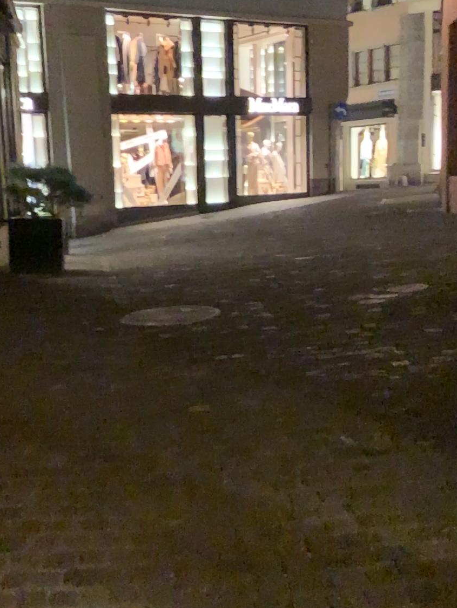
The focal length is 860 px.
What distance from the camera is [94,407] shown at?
153 inches

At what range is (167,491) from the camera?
305cm

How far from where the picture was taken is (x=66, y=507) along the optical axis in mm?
2918

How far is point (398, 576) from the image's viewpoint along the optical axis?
2.50 m

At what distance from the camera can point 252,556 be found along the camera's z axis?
2632 millimetres

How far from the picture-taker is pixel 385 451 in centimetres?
333

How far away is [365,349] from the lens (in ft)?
14.9

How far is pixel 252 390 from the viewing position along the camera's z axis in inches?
160
